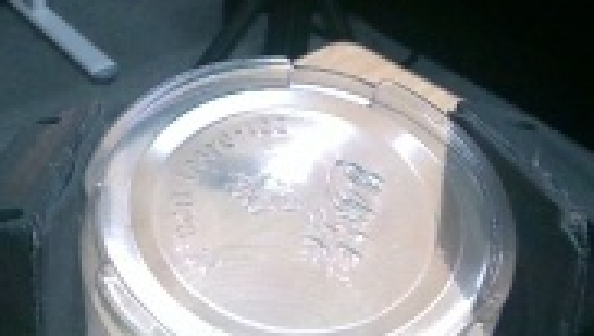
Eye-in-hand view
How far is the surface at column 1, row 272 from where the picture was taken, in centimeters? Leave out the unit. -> 7.0
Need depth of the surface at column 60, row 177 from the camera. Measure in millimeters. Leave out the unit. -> 80
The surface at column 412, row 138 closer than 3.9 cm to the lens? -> no
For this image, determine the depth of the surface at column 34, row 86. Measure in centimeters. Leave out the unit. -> 160.0
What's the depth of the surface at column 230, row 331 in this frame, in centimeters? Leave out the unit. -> 7.4
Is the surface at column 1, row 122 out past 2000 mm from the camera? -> no
